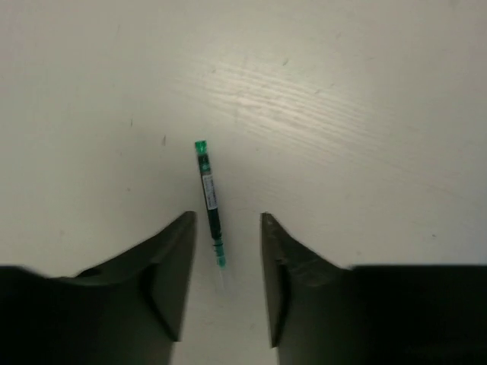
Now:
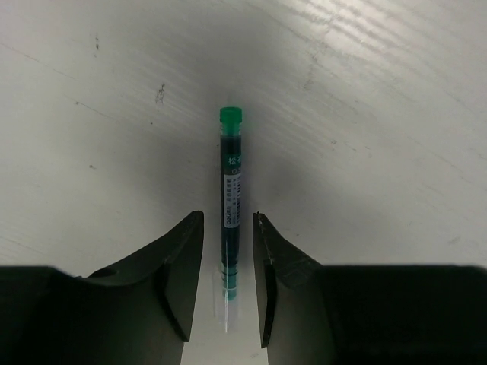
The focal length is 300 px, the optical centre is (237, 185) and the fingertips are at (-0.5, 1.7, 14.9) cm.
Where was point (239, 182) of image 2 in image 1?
[211, 179]
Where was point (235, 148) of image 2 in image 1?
[205, 160]
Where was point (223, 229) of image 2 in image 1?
[206, 210]
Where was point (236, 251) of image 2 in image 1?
[218, 227]
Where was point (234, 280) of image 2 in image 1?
[221, 249]
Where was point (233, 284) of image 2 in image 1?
[221, 252]
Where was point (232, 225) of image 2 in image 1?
[212, 207]
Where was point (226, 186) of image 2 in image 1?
[204, 182]
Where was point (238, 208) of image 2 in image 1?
[214, 196]
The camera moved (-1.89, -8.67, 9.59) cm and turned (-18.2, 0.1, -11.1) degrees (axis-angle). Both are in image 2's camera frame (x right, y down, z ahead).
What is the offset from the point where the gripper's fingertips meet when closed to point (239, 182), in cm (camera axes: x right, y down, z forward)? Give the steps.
In image 1: (211, 179)
Lens distortion: small
Corrected for the turn = (211, 179) rotated by (18.2, -0.1, 11.1) degrees = (220, 75)
Parallax in y = 75 - 182 = -107 px
Pixels from centre = 75 - 185 = -110 px
Depth = (focal length · move down - pixels from centre · move ahead) / parallax = (300 · (-8.67) - (-110) · 9.59) / (-107) = (-2601 - (-1054.9)) / (-107) = -1546.1 / (-107) = 14.4 cm
Right of the camera = (x - centre x) · depth / focal length = (239 - 237) · 14.4 / 300 = 0.1 cm
Down from the camera = (y - centre y) · depth / focal length = (182 - 185) · 14.4 / 300 = -0.1 cm
From the fingertips = (right, down, depth) - fingertips = (0.1, -0.1, 14.4) - (-0.5, 1.7, 14.9) = (0.6, -1.8, -0.5) cm
If I closed now, would that point be between the fingertips? maybe
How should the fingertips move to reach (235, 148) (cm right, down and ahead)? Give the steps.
In image 1: (205, 160)
Lens distortion: small
Corrected for the turn = (205, 160) rotated by (18.2, -0.1, 11.1) degrees = (217, 52)
Parallax in y = 52 - 148 = -96 px
Pixels from centre = 52 - 185 = -133 px
Depth = (focal length · move down - pixels from centre · move ahead) / parallax = (300 · (-8.67) - (-133) · 9.59) / (-96) = (-2601 - (-1275.47)) / (-96) = -1325.53 / (-96) = 13.8 cm
Right of the camera = (x - centre x) · depth / focal length = (235 - 237) · 13.8 / 300 = -0.1 cm
Down from the camera = (y - centre y) · depth / focal length = (148 - 185) · 13.8 / 300 = -1.7 cm
From the fingertips = (right, down, depth) - fingertips = (-0.1, -1.7, 13.8) - (-0.5, 1.7, 14.9) = (0.4, -3.4, -1.1) cm
If I closed now, would that point be between the fingertips? no
